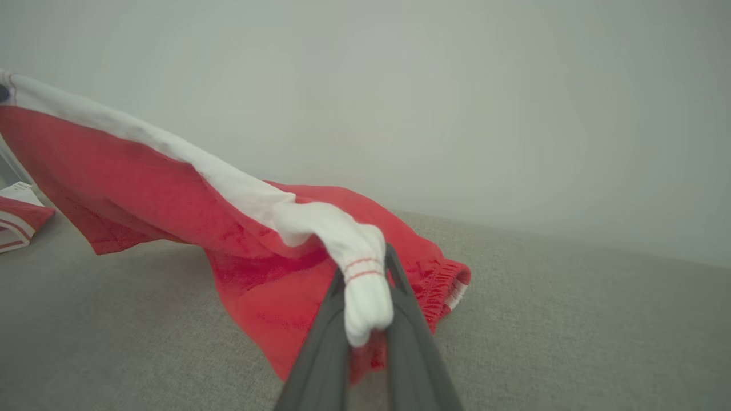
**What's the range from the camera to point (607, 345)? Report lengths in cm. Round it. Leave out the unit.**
20

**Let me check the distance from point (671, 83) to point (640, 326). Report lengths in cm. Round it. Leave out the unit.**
26

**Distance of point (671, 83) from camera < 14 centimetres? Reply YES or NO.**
NO.

